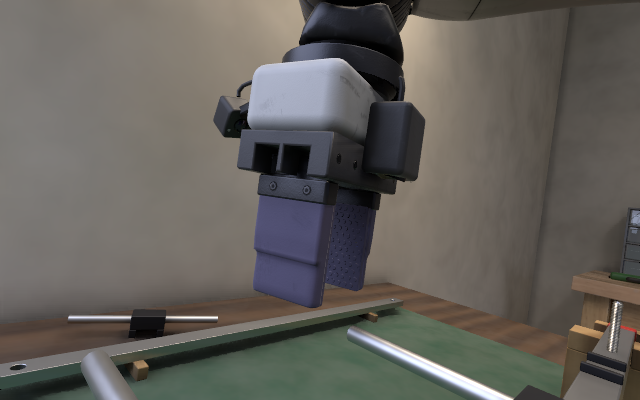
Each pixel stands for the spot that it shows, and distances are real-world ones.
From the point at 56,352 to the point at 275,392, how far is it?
0.649ft

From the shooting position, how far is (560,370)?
15.53 inches

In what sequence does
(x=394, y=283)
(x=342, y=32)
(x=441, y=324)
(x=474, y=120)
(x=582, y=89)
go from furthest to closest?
(x=582, y=89) > (x=474, y=120) > (x=394, y=283) > (x=441, y=324) > (x=342, y=32)

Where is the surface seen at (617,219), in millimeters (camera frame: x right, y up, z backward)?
(1413, -93, -1637)

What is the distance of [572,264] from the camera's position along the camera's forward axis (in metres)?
1.74

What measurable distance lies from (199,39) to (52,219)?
276 millimetres

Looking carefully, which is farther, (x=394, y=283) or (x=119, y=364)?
(x=394, y=283)

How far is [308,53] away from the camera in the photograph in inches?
6.66

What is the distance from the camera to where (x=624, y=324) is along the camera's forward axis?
45.56 inches

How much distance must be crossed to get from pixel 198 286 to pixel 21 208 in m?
0.22

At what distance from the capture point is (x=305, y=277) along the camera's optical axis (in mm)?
164

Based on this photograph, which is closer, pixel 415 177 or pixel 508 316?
pixel 415 177

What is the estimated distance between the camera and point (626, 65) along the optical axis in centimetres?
167.7

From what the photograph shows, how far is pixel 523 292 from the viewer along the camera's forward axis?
1.74 m

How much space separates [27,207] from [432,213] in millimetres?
864

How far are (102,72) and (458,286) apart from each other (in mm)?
1117

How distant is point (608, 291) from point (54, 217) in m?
1.50

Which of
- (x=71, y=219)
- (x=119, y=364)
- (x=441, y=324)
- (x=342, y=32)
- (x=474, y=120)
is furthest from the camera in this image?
(x=474, y=120)

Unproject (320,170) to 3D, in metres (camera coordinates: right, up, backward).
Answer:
(0.000, 0.013, -0.147)

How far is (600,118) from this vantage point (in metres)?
1.72

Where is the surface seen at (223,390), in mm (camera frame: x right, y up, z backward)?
(-72, -142, -258)

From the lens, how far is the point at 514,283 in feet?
5.27

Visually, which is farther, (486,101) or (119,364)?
(486,101)
